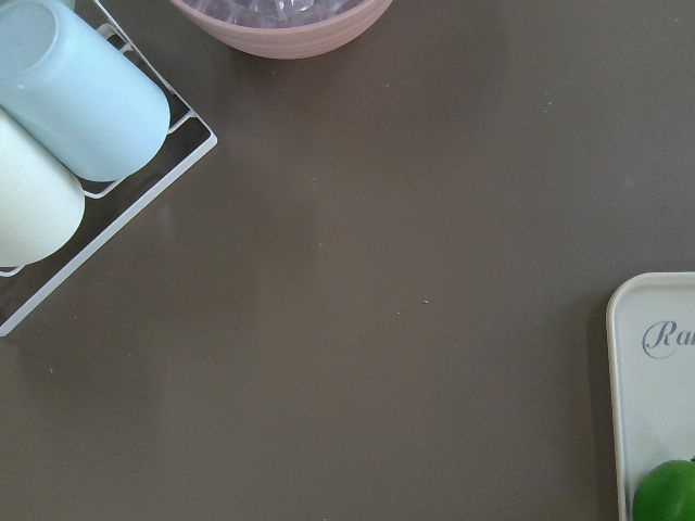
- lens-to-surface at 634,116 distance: 39 centimetres.
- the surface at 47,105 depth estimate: 25 centimetres.
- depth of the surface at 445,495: 36 centimetres.
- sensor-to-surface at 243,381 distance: 38 centimetres.
